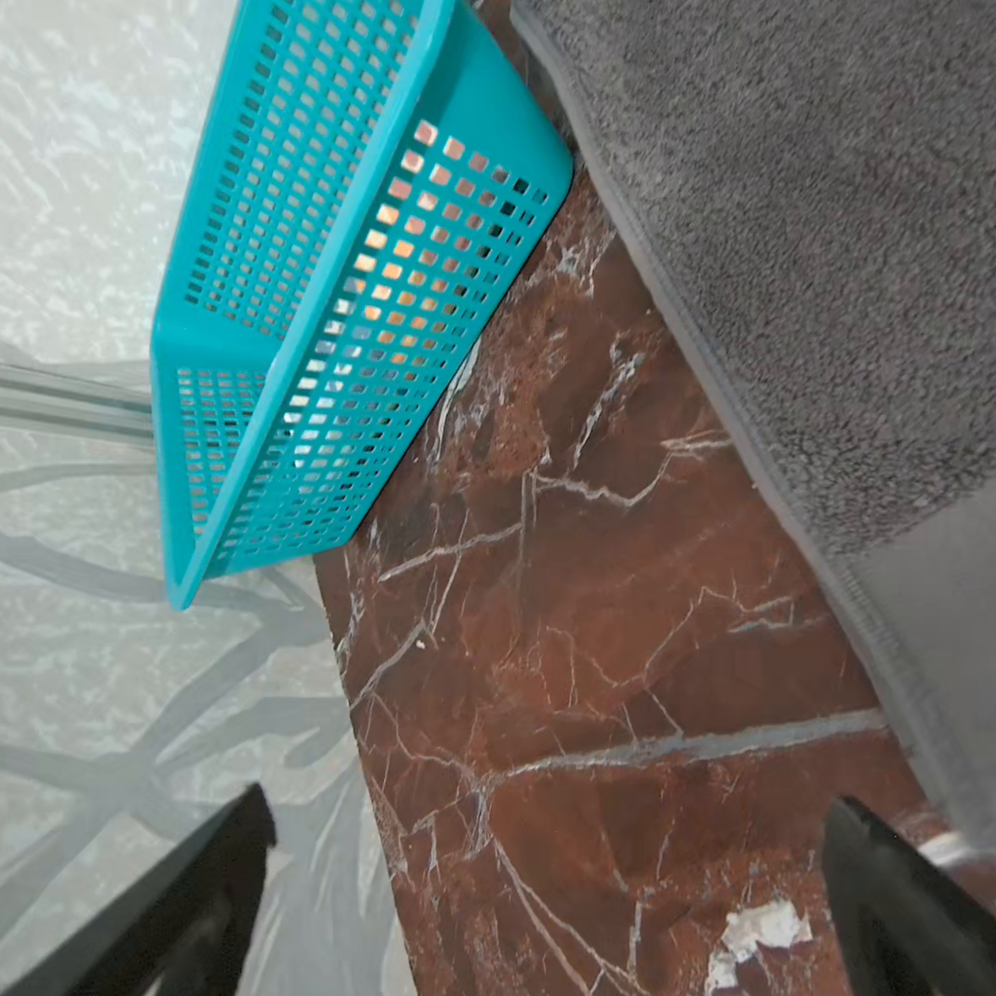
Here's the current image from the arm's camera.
What's the move from fingertips to the grey cloth at <960, 216>, per gripper axis?
12.1 cm to the right, then 8.4 cm up, then 11.6 cm forward

